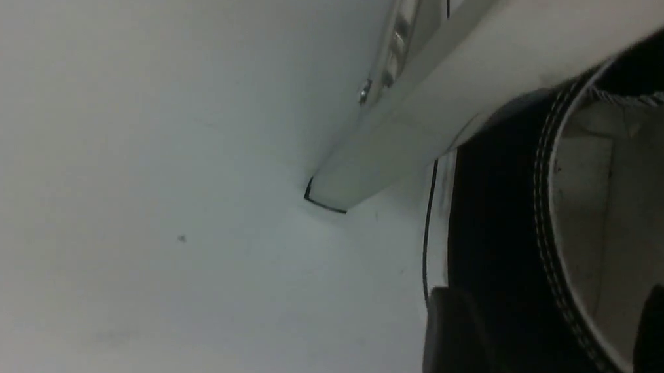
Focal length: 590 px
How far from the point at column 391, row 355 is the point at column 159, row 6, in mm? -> approximately 204 millimetres
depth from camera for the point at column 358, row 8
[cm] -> approximately 31.3 centimetres
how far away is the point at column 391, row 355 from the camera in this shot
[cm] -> approximately 28.6 centimetres
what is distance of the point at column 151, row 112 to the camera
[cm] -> approximately 28.1 centimetres
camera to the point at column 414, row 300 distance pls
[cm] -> approximately 29.3 centimetres
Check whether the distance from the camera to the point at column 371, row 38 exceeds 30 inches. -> no
